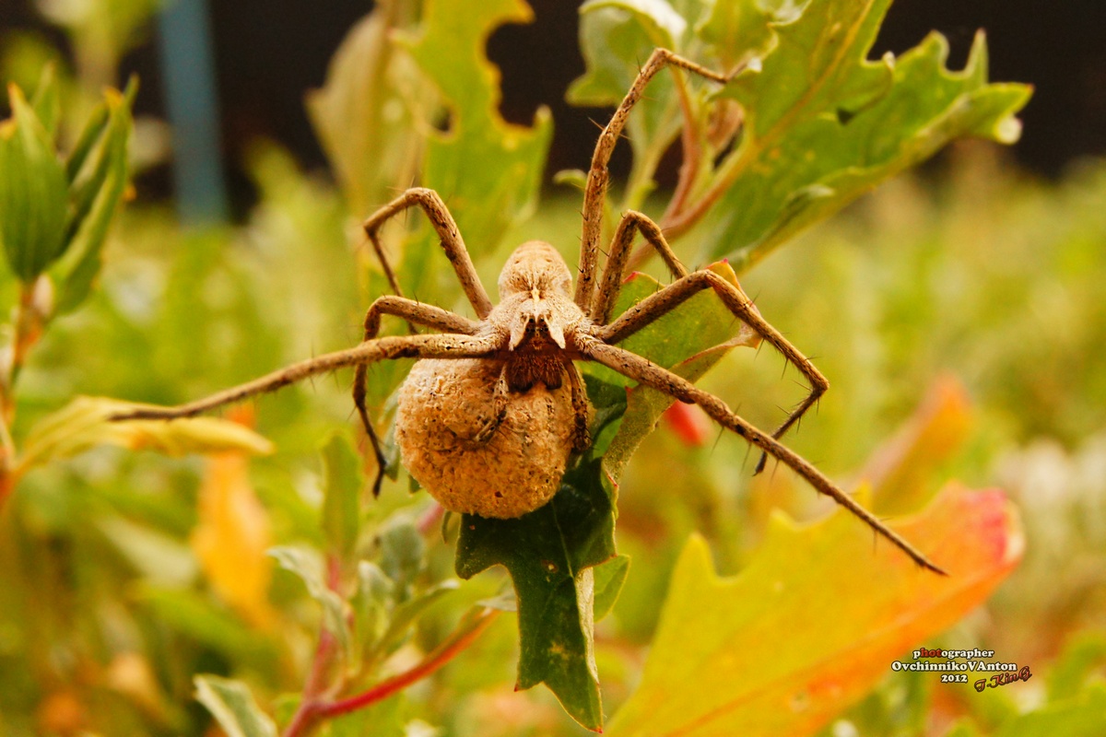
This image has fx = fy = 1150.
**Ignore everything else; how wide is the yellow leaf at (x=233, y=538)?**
roughly 0.006 meters

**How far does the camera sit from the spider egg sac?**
roughly 0.051 meters

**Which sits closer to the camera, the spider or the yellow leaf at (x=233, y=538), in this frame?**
the spider

